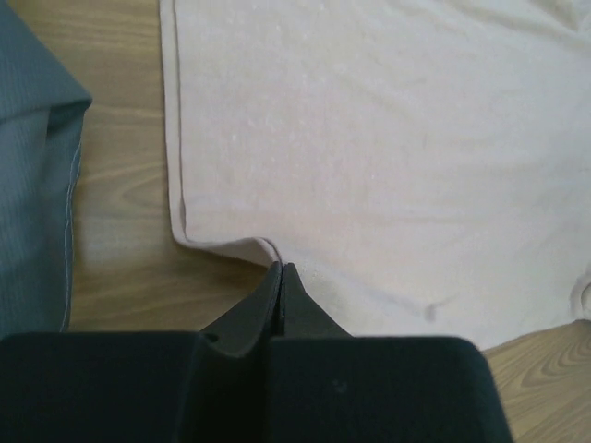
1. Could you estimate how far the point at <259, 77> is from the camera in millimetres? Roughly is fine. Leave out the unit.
253
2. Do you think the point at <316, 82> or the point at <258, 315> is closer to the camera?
point at <258, 315>
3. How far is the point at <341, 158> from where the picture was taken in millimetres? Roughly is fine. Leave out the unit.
276
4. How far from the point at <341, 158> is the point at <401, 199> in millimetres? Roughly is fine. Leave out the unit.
65
